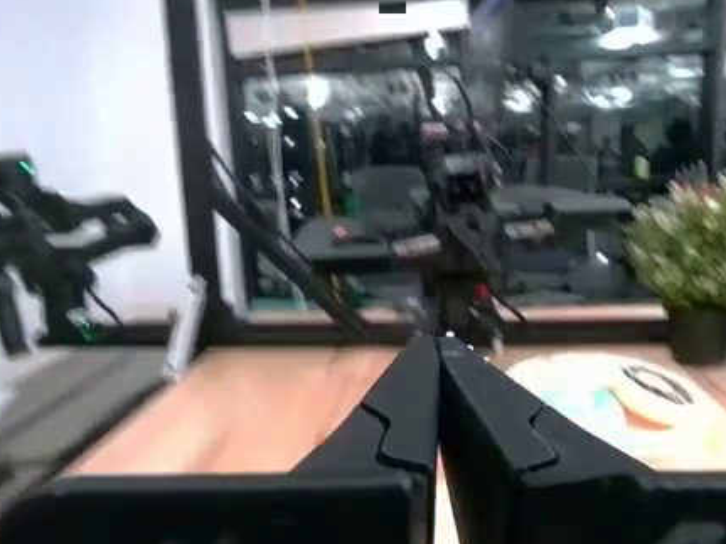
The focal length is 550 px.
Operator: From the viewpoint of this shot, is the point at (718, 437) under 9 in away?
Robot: no
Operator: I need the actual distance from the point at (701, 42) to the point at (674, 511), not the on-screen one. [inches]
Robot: Around 160.0 in, point to point.
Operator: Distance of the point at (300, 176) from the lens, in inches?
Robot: The depth is 143.0 in.
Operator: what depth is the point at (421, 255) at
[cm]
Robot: Close to 60.8 cm.
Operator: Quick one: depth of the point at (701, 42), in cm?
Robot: It's roughly 323.0 cm from the lens.
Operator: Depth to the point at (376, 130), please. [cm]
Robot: Depth: 351.0 cm.
